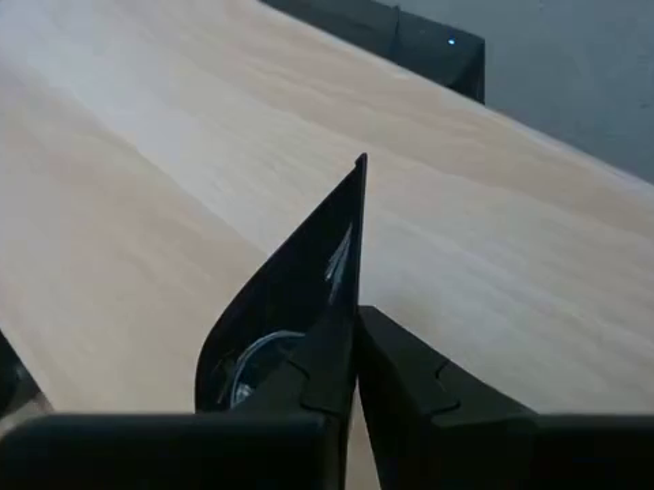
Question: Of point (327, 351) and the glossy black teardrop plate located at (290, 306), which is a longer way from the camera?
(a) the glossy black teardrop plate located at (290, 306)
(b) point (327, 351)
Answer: a

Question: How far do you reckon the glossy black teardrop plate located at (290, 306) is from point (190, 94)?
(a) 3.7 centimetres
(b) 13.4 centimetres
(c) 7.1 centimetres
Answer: b

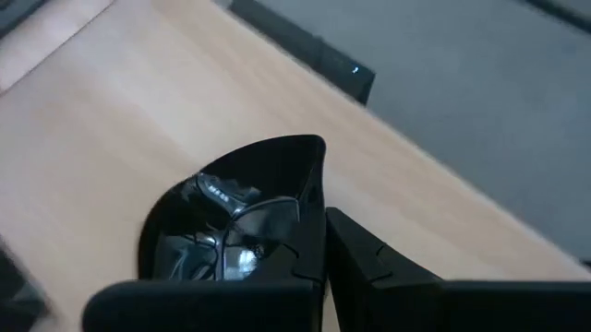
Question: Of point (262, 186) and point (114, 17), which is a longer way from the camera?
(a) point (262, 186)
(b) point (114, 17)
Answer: b

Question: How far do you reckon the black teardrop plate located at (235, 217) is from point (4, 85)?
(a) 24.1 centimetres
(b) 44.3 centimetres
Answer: b

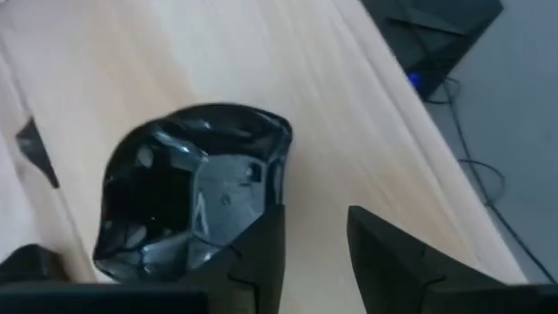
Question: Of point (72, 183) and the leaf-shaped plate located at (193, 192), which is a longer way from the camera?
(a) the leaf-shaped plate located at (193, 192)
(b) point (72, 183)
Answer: b

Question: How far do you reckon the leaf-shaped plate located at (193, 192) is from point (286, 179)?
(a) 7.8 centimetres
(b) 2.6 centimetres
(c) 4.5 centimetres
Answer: c

